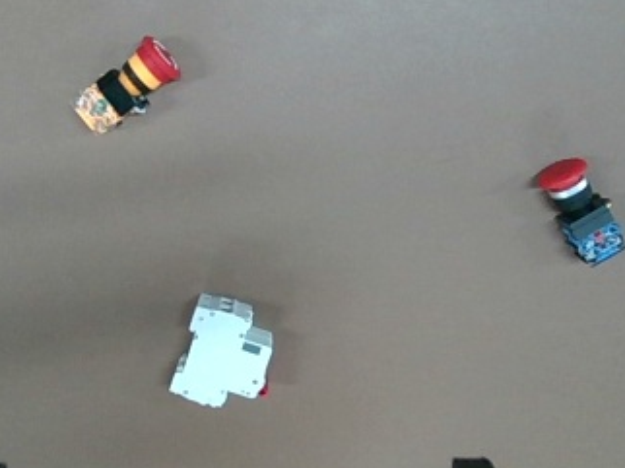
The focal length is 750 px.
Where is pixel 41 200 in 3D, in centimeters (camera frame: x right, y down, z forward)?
(-21.3, -2.6, 57.9)

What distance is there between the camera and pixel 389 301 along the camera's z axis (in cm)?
60.9

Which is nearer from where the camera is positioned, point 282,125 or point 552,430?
point 282,125

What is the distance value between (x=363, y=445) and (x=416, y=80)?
30.3 centimetres

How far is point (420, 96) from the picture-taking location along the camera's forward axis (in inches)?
22.53

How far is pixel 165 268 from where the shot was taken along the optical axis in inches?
23.47

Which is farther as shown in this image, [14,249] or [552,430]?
[552,430]

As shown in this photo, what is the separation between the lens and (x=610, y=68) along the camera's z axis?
0.57 m

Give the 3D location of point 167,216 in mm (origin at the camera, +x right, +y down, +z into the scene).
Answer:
(-114, -14, 586)

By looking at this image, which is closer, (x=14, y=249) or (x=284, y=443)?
(x=14, y=249)

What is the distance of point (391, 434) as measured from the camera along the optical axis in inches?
25.05

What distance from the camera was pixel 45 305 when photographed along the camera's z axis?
60.0cm

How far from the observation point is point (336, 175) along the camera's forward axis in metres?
0.58

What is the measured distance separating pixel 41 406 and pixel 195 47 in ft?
1.05

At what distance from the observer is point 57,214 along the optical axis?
1.911ft

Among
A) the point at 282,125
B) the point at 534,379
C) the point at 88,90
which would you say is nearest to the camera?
the point at 88,90

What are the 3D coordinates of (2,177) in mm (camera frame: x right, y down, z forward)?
(-242, -44, 574)

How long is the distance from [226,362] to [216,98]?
0.661ft

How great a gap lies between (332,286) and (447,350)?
0.11m

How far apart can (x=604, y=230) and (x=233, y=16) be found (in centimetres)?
32.1

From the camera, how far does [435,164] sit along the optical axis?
0.58 meters

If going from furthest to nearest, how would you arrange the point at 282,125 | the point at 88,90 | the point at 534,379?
1. the point at 534,379
2. the point at 282,125
3. the point at 88,90

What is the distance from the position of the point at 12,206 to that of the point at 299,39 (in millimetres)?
259
